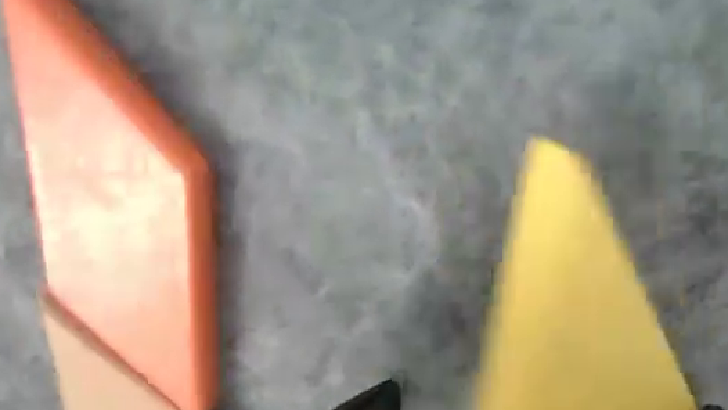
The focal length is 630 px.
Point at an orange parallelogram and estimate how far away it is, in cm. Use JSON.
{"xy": [121, 180], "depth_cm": 9.7}
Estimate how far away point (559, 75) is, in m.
0.092
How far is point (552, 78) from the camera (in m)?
0.092
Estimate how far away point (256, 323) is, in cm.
11.2
